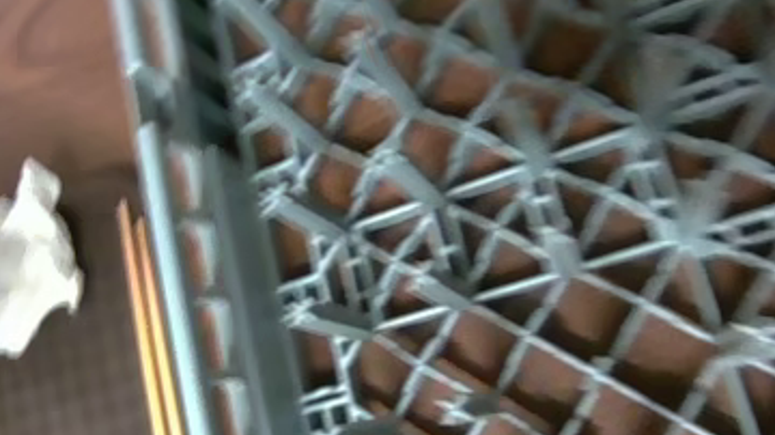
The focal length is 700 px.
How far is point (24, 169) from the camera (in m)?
0.434
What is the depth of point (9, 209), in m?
0.448
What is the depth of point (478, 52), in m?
0.355
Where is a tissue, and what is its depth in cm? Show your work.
Pixel: (24, 250)
Edge pixels: (13, 356), (40, 164)
Span in the image = sqrt((40 - 13)^2 + (356 - 164)^2) = 194 px
Real span ≈ 12.6 cm
Depth = focal length * real span / span in the image = 700 * 12.6 / 194 = 45.5 cm
